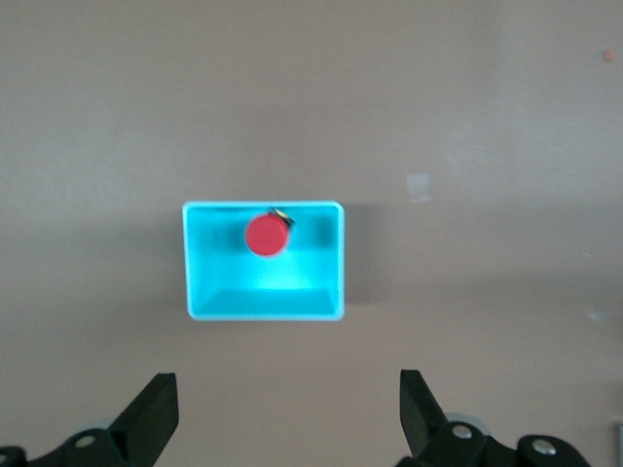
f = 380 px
**In image terms, is the needed movement of the red button to the left or to the right to align it with the gripper?**
right

**are your jaws right of the cyan plastic tray at (x=238, y=284)?**
yes

